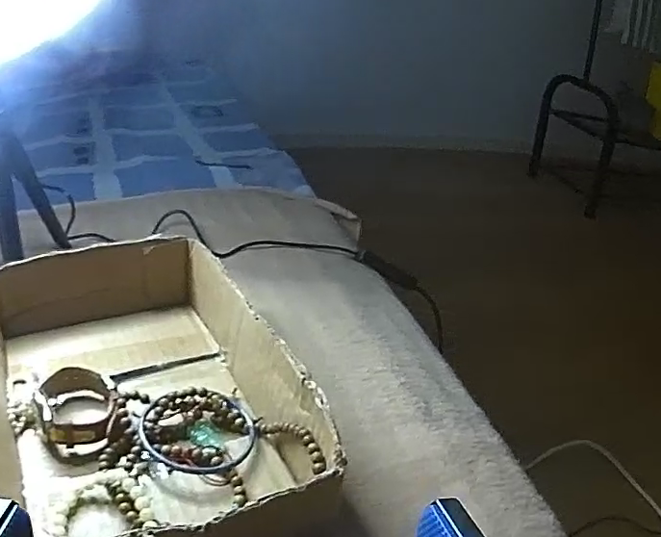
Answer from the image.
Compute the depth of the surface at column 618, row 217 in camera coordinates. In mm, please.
1747 millimeters
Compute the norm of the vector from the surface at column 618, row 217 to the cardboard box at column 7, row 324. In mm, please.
1800 millimeters
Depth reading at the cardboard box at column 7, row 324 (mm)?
401 millimeters
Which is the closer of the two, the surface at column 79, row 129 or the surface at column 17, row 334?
The surface at column 17, row 334
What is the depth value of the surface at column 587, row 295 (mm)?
1286 millimeters
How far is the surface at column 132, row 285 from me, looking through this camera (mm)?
448 millimeters
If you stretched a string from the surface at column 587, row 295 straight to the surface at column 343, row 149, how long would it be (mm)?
938 millimeters
